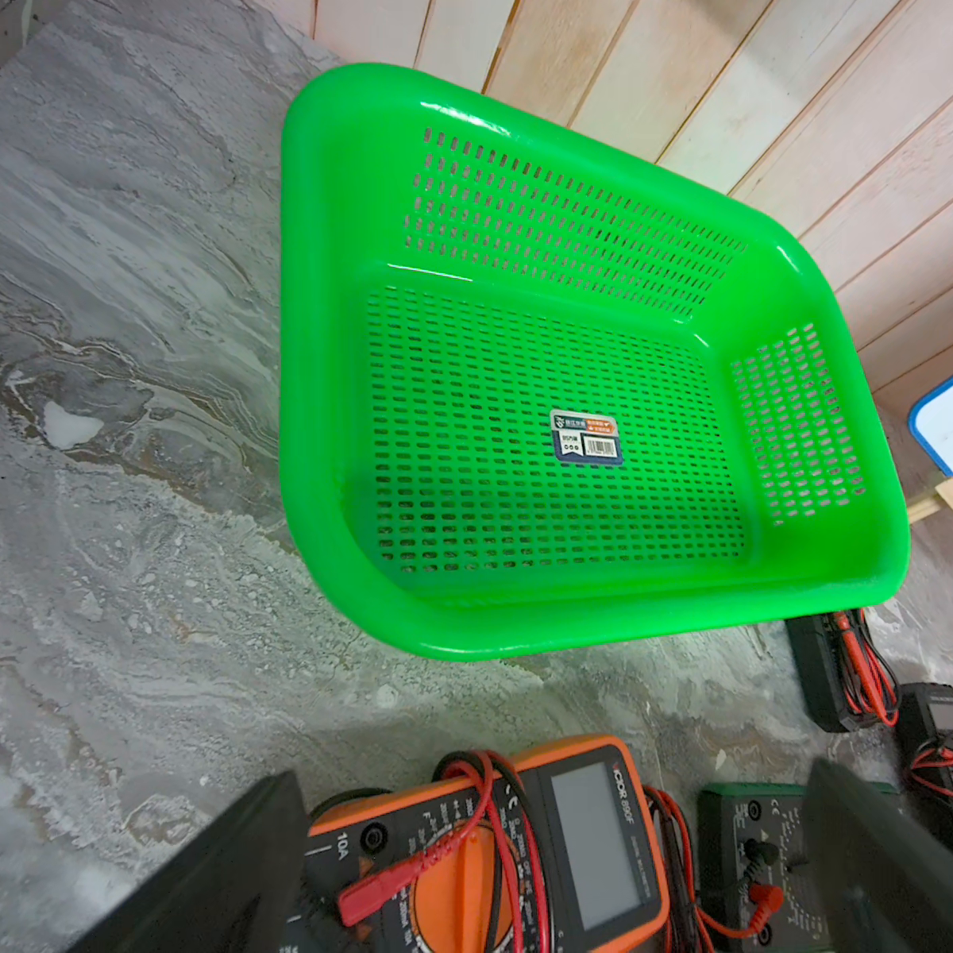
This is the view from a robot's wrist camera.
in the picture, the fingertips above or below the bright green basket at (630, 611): below
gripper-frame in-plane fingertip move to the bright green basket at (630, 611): right: 3 centimeters, down: 6 centimeters
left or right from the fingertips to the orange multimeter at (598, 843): right
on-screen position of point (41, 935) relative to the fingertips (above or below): below
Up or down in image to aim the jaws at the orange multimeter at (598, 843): down
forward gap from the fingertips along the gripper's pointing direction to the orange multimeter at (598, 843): 8 centimeters
